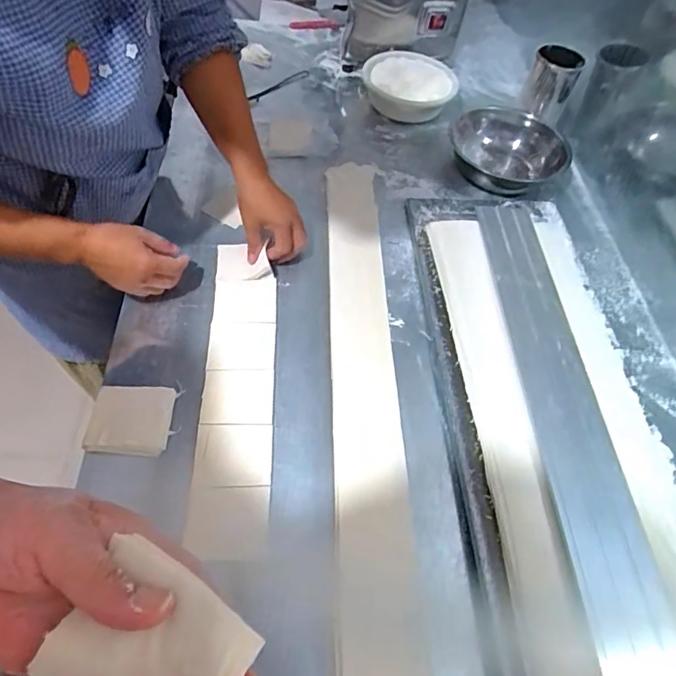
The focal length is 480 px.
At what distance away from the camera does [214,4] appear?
60.5 cm

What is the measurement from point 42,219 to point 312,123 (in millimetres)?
578

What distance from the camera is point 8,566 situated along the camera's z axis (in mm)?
221

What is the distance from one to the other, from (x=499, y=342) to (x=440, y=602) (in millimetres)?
335

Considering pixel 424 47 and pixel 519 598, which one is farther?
pixel 424 47

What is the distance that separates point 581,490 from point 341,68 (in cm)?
99.9

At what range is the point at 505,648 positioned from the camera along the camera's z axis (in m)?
0.464

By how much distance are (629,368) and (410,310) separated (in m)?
0.320

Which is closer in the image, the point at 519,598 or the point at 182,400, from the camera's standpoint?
the point at 519,598

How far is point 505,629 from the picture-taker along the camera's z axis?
1.551 feet

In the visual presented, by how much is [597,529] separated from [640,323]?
1.255ft

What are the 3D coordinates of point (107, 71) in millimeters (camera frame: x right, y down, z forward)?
(-245, -283, 509)

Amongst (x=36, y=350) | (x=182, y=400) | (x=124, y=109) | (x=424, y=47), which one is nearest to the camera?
(x=124, y=109)

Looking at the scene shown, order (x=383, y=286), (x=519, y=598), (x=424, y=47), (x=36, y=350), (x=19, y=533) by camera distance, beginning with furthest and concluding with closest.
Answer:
(x=36, y=350) > (x=424, y=47) > (x=383, y=286) > (x=519, y=598) > (x=19, y=533)

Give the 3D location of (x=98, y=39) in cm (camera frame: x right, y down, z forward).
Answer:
(-24.7, -30.8, 49.6)

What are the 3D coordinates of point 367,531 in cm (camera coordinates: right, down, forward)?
(3.3, 21.3, 52.8)

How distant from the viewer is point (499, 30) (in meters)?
1.238

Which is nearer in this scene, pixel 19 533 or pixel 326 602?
pixel 19 533

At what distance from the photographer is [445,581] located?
0.510m

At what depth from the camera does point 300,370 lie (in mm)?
649

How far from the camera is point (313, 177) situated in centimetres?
88.5

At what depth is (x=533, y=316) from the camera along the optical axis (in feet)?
2.245

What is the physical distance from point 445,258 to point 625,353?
300mm
